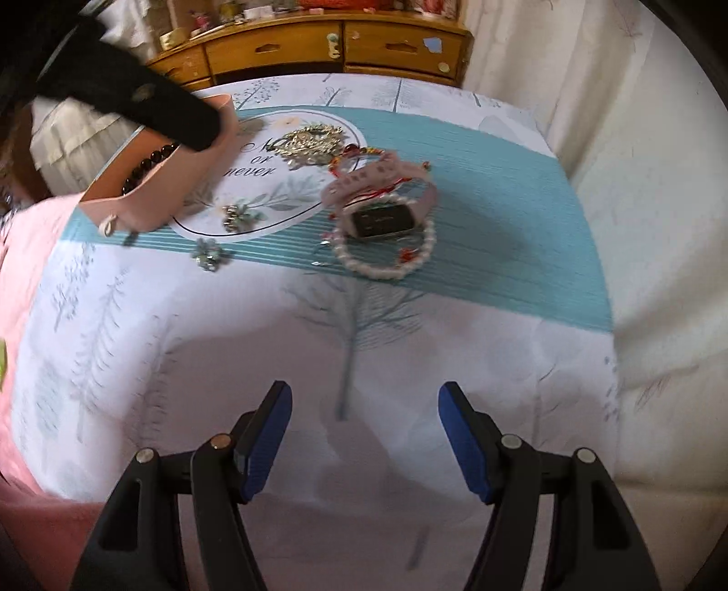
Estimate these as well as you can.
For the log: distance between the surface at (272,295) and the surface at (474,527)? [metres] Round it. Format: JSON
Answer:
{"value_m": 0.19}
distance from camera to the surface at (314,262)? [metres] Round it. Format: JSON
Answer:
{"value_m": 0.18}
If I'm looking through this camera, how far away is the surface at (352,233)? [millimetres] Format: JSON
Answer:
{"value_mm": 184}
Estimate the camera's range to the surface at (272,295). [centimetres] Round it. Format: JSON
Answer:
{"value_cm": 17}
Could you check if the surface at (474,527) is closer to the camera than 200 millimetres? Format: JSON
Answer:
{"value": true}
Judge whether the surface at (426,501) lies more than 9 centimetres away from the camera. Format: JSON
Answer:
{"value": true}
